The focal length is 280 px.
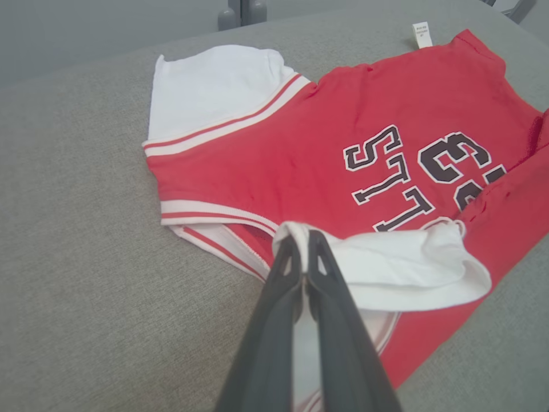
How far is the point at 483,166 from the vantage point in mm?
250

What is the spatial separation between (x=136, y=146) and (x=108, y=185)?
0.039 meters

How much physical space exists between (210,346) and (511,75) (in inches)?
18.67

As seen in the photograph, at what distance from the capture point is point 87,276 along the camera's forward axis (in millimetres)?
188

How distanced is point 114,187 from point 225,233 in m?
0.091

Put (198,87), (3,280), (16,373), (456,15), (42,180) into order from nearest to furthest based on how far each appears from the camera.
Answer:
(16,373), (3,280), (42,180), (198,87), (456,15)

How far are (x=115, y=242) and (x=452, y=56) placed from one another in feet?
1.358

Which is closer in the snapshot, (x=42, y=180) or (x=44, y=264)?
(x=44, y=264)

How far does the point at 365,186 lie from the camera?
0.228 metres

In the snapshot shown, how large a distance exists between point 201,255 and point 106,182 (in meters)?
0.092

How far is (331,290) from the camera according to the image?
0.245 feet

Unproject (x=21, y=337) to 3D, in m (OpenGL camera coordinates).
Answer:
(-0.143, -0.074, -0.171)

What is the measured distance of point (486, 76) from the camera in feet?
1.028

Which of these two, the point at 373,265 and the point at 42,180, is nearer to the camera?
the point at 373,265

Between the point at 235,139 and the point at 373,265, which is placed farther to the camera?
the point at 235,139

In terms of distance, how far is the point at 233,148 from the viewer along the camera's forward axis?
0.235 metres

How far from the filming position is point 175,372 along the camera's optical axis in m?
0.168

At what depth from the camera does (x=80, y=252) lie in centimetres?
19.5

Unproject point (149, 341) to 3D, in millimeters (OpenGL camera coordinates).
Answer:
(-72, -78, -174)

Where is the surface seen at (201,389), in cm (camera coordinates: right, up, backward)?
(-4.1, -10.3, -16.5)

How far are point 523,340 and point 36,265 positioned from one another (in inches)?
13.71

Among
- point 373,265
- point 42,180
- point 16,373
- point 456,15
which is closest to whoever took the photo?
point 373,265

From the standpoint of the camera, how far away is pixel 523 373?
18.9cm
